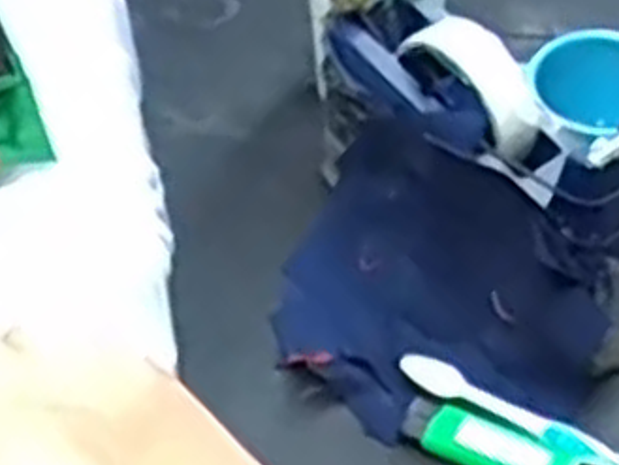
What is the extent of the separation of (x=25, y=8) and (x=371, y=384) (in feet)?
1.26

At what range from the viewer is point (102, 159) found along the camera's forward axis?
29.37 inches

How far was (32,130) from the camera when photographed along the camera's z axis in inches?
29.32

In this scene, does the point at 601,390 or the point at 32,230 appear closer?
the point at 601,390

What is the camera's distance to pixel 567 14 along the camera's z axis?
840 mm

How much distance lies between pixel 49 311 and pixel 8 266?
0.128 ft

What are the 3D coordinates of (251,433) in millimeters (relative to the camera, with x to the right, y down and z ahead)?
(-27, 94, 631)

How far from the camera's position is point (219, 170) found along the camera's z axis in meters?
0.75

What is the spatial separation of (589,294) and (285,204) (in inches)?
7.90

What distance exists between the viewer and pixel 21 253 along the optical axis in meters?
0.69

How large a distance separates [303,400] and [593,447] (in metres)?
0.14

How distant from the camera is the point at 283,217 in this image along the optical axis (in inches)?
28.50

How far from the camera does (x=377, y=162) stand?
26.00 inches

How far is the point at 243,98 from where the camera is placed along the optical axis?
801mm

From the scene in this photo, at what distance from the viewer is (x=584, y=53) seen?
2.209 feet

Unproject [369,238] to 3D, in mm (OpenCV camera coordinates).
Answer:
(31, 3, 669)

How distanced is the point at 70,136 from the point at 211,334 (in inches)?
6.77

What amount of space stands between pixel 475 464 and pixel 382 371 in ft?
0.21

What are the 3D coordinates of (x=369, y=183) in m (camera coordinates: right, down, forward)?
(0.031, -0.025, 0.666)

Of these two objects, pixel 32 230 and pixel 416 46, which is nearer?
pixel 416 46
